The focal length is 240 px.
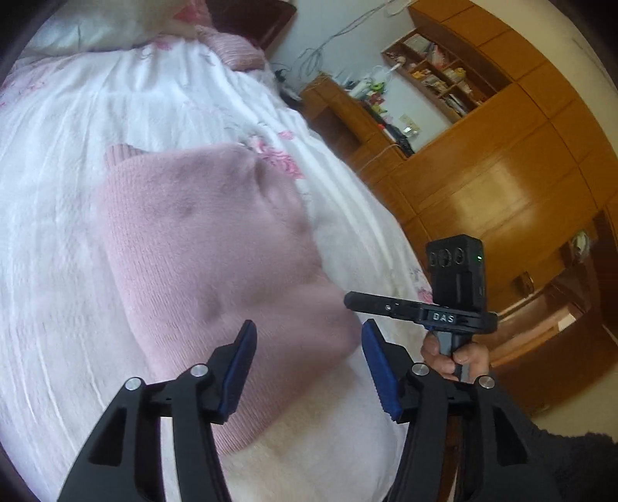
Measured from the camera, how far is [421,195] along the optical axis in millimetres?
1480

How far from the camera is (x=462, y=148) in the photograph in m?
1.221

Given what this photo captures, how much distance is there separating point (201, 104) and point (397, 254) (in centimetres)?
55.3

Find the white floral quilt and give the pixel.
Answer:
(69, 161)

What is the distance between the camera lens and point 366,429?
0.694ft

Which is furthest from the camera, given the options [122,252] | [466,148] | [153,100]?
[466,148]

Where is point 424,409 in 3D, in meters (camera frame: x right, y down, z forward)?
(0.039, 0.050, 0.062)

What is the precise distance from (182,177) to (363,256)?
34.2cm

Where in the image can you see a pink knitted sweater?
(200, 239)

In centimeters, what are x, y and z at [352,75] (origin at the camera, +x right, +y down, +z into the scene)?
(44.1, -187.8, 181.6)

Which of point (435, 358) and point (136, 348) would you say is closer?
point (136, 348)

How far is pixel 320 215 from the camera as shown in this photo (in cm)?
38.6

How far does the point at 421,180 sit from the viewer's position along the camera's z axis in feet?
4.785

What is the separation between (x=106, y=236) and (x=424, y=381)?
18.9 centimetres

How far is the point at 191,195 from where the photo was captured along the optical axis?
0.156 m

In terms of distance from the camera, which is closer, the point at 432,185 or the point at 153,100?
the point at 153,100

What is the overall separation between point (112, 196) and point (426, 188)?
169.9cm

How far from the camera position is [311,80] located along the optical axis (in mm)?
1735

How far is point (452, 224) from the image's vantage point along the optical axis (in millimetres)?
1381

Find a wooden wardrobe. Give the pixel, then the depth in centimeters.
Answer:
(483, 181), 118.3 centimeters

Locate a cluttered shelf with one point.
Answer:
[437, 74]
